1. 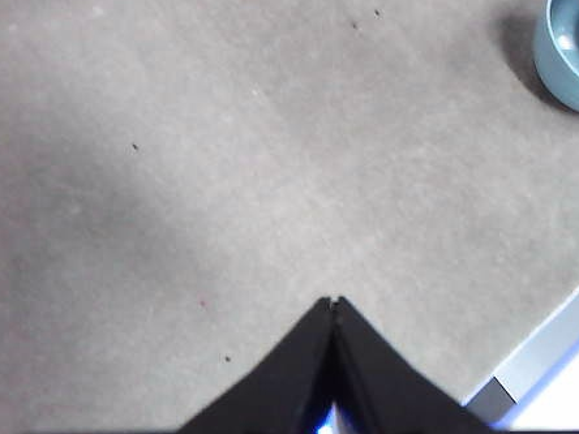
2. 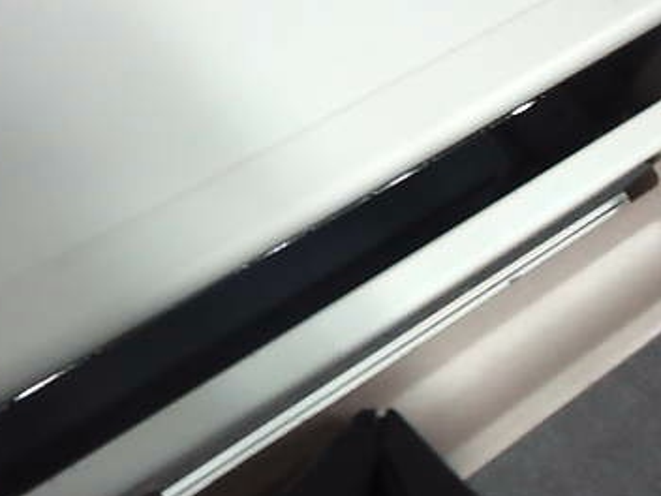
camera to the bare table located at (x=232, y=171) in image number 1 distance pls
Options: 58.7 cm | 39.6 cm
39.6 cm
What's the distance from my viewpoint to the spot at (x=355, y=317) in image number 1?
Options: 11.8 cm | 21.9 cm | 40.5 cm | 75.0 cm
11.8 cm
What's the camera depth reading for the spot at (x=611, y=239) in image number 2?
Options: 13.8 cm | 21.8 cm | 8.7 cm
13.8 cm
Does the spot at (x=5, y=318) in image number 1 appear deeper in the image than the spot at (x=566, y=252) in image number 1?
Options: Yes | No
No
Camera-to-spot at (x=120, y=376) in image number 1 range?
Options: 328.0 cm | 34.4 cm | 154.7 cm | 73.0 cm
34.4 cm
